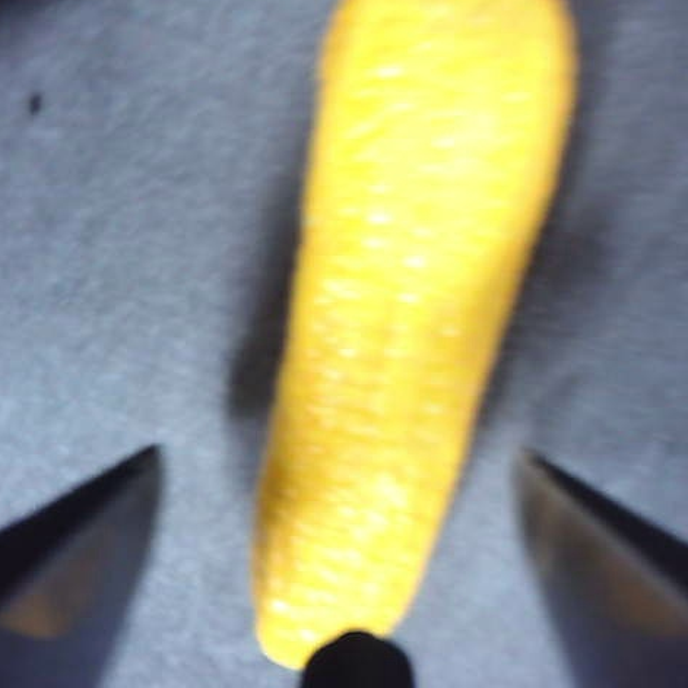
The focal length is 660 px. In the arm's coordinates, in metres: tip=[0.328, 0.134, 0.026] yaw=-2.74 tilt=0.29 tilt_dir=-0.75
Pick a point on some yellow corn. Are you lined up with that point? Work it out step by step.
Yellow corn: pixel (446, 95)
Where the gripper would land: (348, 462)
Gap right in the image ≈ 0.017 m
Gap up in the image ≈ 0.066 m
Image right, in the arm's axes = (cos(yaw), sin(yaw)) = (cos(-2.74), sin(-2.74)) = (-0.920, -0.391)
Image up, in the arm's axes = (-sin(yaw), cos(yaw)) = (0.391, -0.920)
Move = gap right · image right + gap up · image up = 0.017 · (-0.920, -0.391) + 0.066 · (0.391, -0.920) = (0.010, -0.067) m
New position = tip + move = (0.328, 0.134) + (0.010, -0.067) = (0.338, 0.067) m
Distance to move = √(0.010² + (-0.067)²) = 0.068 m
Lined up (within 0.02 m)? 0.068 ≥ 0.02, so no
